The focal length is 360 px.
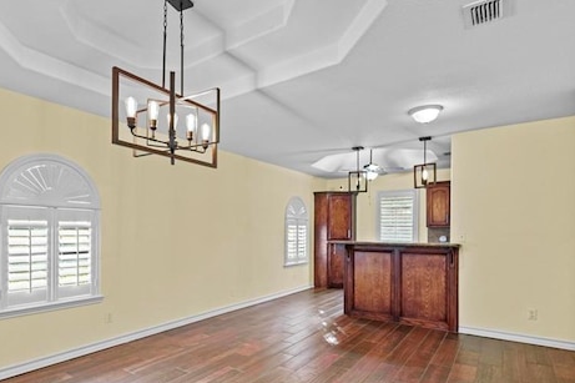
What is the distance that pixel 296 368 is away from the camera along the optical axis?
351 centimetres

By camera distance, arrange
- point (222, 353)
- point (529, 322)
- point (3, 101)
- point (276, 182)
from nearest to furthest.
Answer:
point (3, 101) → point (222, 353) → point (529, 322) → point (276, 182)

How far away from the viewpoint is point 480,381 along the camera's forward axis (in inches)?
133

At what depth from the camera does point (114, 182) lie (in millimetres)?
4146

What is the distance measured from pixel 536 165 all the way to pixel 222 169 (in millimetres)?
4215

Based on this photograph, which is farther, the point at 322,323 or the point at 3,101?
the point at 322,323

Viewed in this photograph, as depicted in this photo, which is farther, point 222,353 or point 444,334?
point 444,334

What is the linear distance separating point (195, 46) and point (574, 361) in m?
4.85

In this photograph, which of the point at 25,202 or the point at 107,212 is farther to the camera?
the point at 107,212

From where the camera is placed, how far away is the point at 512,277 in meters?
4.71

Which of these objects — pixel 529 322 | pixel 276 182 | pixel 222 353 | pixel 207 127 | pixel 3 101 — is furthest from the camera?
pixel 276 182

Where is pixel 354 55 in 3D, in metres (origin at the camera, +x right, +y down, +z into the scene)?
(0.50, -1.02, 2.82)

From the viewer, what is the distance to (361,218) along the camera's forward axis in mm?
8435

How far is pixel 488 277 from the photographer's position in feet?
15.9

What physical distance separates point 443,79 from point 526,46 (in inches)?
25.4

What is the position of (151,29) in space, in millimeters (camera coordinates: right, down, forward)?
(-1062, -1254, 2766)

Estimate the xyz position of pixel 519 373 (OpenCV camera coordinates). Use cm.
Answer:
(218, 173, 358)

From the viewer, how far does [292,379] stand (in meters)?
3.25

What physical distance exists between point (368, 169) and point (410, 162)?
1.87m

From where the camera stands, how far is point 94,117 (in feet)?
13.0

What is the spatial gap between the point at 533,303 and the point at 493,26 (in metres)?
3.57

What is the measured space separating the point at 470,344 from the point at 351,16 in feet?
12.9

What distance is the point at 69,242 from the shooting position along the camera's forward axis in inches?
143
